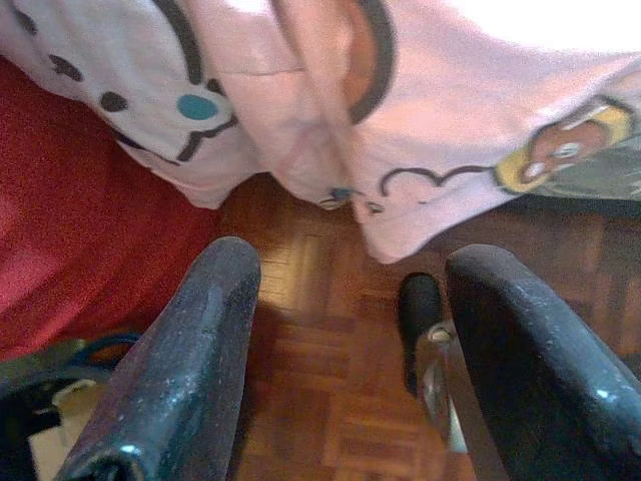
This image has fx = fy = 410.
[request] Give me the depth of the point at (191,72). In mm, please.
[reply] 247
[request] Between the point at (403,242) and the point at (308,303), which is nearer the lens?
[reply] point at (403,242)
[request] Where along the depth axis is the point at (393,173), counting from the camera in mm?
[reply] 236
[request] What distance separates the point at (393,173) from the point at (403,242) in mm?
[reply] 65
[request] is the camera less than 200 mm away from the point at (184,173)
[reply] No
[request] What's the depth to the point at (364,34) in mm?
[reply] 193
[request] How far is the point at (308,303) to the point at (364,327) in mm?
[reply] 98
